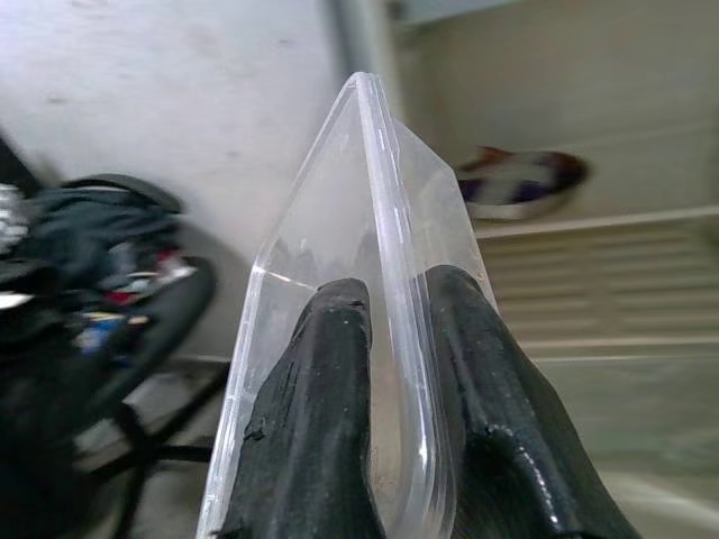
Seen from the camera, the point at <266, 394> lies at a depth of 6.6 cm.
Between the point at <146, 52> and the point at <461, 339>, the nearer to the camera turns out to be the point at <461, 339>.
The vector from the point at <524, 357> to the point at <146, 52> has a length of 99.5 cm.
